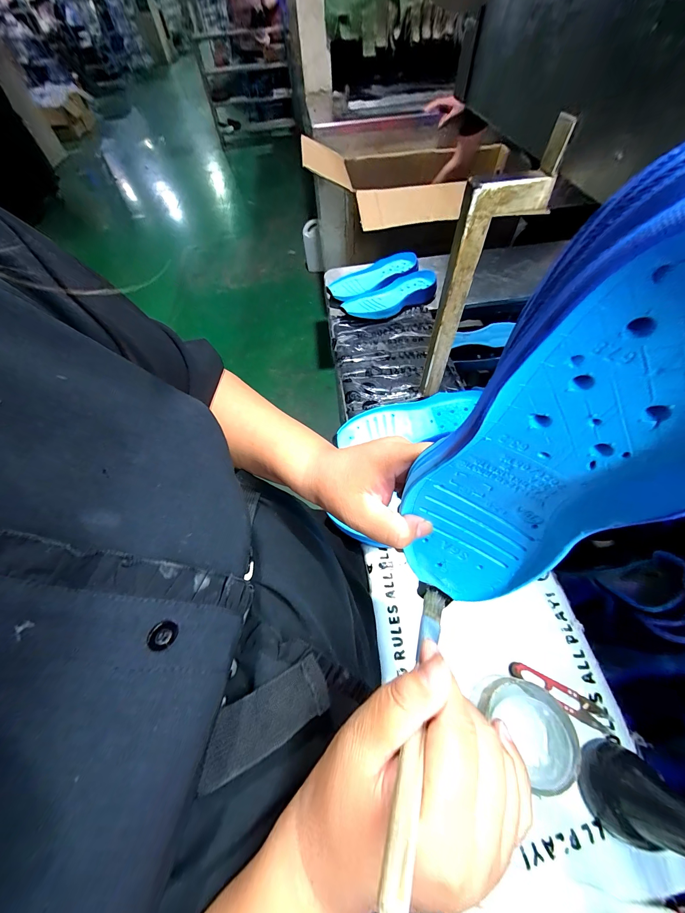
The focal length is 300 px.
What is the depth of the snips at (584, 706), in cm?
33.3
